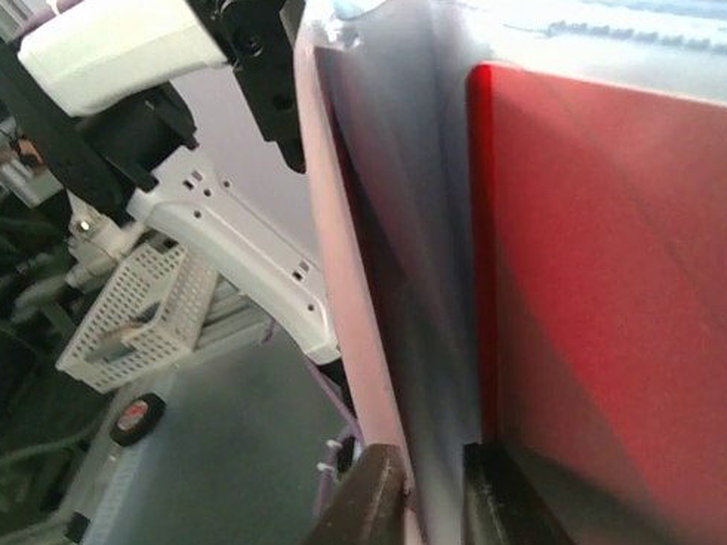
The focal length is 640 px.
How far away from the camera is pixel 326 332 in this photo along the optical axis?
0.502m

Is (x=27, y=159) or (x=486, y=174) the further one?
(x=27, y=159)

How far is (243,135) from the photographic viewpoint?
2.527 ft

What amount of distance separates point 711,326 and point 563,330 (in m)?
0.021

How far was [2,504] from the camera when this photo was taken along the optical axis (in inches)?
75.29

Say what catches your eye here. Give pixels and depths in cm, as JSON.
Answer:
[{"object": "dark red credit card", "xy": [659, 319], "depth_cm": 7.6}, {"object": "thin pale sleeve page", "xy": [385, 261], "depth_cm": 9.4}]

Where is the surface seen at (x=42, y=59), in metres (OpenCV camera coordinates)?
(-0.191, -0.128, 0.396)

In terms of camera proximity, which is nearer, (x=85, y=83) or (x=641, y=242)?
(x=641, y=242)

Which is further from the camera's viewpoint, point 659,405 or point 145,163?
point 145,163

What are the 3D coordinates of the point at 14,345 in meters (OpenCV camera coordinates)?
(-1.154, 0.241, 2.249)

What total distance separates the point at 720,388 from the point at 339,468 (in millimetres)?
592

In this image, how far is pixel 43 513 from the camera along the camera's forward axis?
6.176ft

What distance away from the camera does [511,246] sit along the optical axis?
0.286ft

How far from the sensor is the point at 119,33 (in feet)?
1.134

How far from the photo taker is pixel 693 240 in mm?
68

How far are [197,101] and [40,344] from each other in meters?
1.897

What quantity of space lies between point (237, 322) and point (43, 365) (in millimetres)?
1571

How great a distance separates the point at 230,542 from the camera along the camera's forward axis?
648 millimetres
